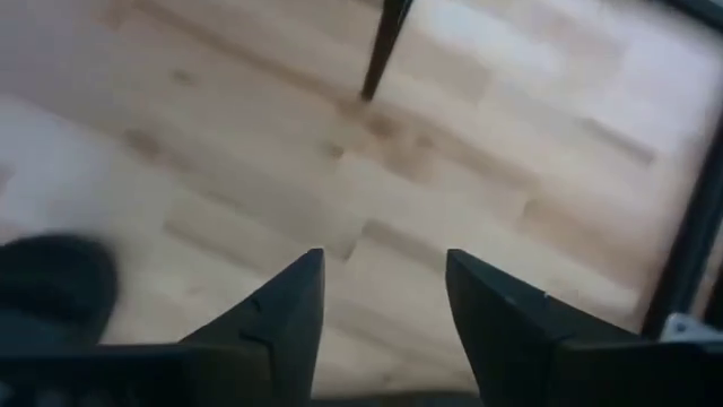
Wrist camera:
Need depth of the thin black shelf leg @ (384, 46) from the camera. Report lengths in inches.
13.5

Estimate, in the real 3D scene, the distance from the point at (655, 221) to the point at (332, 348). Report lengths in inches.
13.1

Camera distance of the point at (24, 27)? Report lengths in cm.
31.5

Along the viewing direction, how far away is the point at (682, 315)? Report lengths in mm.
335

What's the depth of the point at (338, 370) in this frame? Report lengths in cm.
32.0

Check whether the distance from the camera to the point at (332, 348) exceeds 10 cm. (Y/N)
Y.

